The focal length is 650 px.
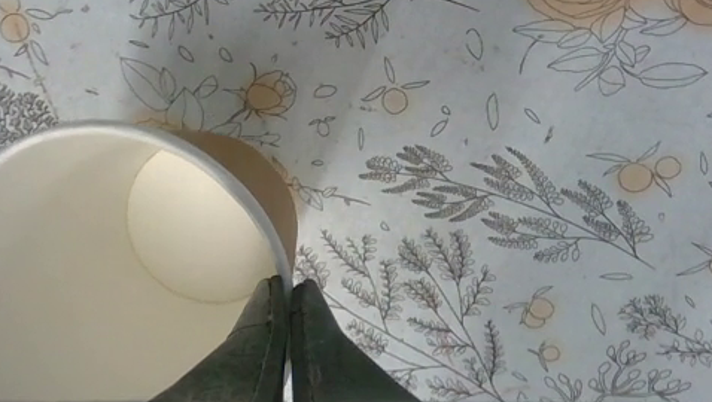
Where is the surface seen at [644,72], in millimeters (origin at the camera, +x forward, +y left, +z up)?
(228, -96, 43)

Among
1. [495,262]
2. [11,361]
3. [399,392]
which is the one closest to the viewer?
[399,392]

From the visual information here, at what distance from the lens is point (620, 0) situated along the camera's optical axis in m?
0.22

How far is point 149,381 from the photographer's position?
7.09 inches

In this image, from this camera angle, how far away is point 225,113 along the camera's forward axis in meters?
0.24

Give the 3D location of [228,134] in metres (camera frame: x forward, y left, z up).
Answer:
(0.247, 0.050, 0.026)

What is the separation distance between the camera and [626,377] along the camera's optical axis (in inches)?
10.38

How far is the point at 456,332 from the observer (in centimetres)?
26.5

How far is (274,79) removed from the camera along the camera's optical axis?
24.0cm

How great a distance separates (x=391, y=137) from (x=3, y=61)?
0.517 feet

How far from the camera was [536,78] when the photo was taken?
9.10 inches

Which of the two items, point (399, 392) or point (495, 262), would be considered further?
point (495, 262)

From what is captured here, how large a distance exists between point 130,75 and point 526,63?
147 mm

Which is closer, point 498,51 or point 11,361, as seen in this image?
point 11,361

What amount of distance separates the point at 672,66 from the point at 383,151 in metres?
0.10

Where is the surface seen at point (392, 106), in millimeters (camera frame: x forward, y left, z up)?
(239, -13, 34)

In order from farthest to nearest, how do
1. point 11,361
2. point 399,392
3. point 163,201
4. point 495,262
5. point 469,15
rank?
1. point 495,262
2. point 469,15
3. point 163,201
4. point 11,361
5. point 399,392

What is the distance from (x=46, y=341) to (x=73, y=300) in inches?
0.64

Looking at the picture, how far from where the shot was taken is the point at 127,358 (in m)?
0.18

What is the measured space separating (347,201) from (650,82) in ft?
0.37

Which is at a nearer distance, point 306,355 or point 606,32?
point 306,355

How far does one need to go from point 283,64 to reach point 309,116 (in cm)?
2.1

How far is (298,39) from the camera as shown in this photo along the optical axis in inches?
9.21
